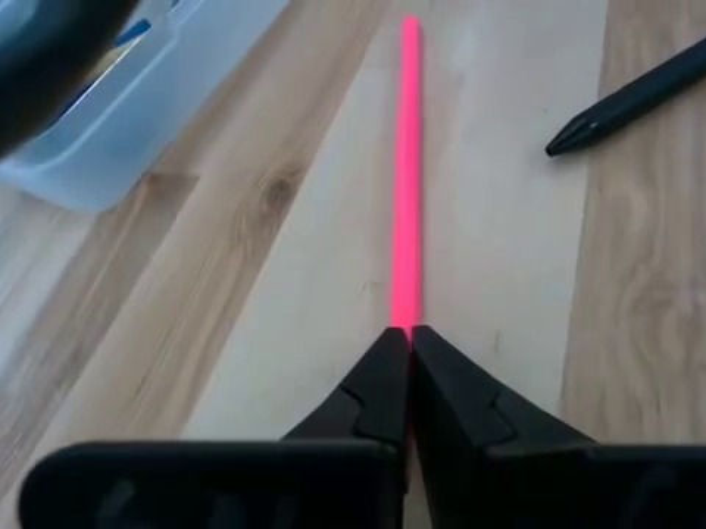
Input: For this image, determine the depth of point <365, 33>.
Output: It's 174mm away.
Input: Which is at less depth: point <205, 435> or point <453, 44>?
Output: Point <205, 435> is nearer.
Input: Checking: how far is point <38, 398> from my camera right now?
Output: 131mm.
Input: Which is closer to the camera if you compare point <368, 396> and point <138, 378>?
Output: Point <368, 396> is nearer the lens.
